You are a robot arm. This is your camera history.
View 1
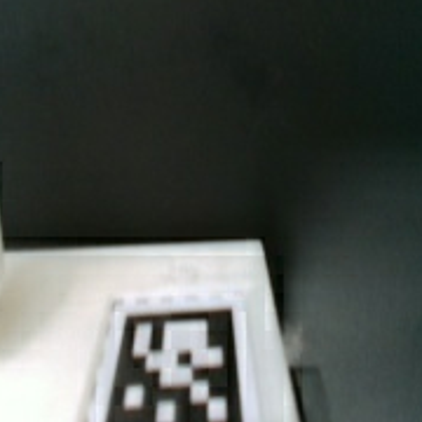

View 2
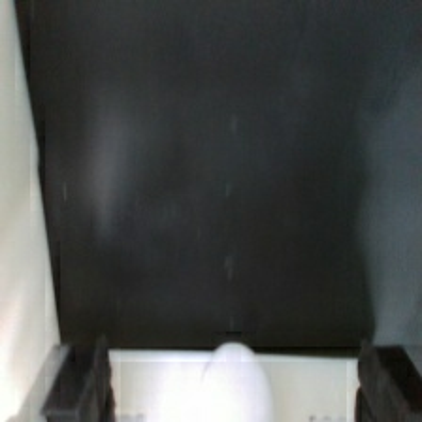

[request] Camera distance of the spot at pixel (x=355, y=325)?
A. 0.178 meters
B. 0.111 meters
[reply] B
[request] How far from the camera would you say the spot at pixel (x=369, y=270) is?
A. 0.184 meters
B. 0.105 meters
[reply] B
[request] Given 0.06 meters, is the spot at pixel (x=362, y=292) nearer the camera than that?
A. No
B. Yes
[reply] A
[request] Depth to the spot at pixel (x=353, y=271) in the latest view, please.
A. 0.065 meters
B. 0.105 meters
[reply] B
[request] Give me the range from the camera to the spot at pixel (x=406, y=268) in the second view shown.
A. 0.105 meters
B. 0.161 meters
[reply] A
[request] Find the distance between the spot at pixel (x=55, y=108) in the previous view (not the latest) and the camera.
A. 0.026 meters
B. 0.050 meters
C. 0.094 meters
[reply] C
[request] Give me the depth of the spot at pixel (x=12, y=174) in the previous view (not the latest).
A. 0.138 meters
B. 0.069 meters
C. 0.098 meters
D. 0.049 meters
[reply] C
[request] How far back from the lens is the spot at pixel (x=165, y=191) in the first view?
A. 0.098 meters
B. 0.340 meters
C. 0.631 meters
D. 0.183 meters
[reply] A
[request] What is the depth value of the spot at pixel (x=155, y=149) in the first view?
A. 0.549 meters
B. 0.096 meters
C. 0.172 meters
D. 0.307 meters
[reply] B
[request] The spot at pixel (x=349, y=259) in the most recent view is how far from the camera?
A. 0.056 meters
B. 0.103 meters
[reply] B
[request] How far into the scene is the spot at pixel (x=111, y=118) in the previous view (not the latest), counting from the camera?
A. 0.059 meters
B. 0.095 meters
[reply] B
